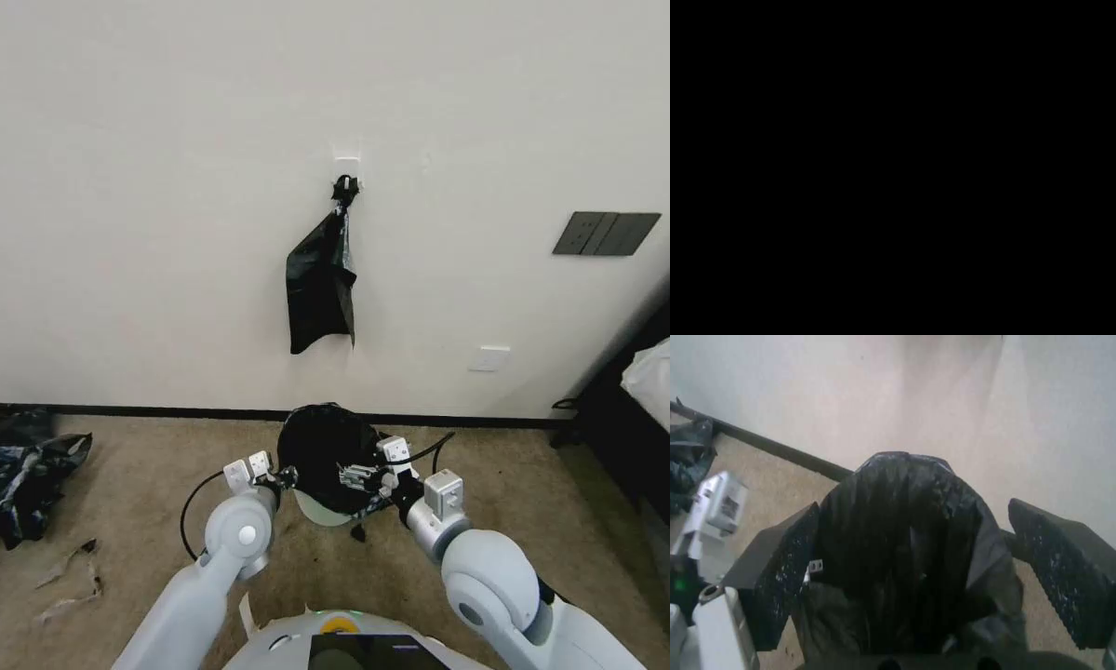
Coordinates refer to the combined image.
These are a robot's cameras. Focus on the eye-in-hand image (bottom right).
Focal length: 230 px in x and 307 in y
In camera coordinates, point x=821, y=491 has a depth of 0.773 m.
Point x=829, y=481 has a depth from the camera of 0.801 m.
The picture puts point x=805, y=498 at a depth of 0.760 m.
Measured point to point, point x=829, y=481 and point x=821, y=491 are 0.046 m apart.
